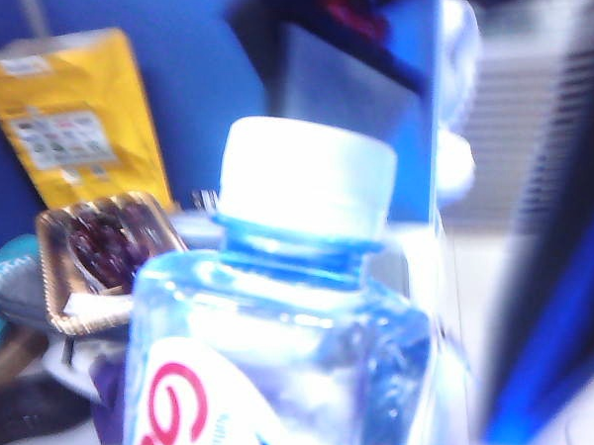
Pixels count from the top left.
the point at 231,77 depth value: 647 mm
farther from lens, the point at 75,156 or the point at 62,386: the point at 75,156
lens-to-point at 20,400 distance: 422 mm
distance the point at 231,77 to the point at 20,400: 466 mm
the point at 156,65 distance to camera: 665 mm
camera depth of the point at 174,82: 672 mm
